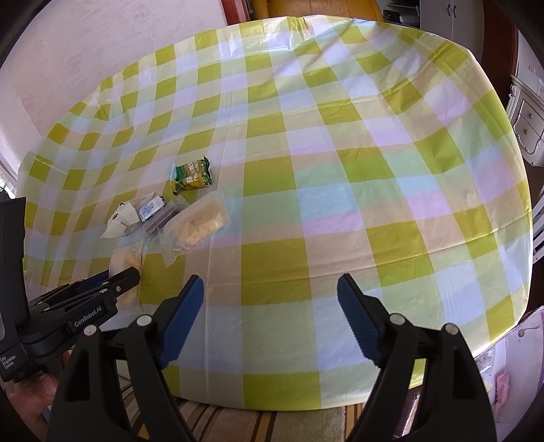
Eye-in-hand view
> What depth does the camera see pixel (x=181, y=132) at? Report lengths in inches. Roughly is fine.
13 in
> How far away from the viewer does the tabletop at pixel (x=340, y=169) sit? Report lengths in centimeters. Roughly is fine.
22 cm
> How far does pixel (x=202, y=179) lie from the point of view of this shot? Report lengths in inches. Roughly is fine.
9 in
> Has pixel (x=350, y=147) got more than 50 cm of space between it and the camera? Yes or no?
No
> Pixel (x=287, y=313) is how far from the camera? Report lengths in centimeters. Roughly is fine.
15 cm
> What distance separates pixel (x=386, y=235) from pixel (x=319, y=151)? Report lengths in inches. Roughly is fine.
5 in
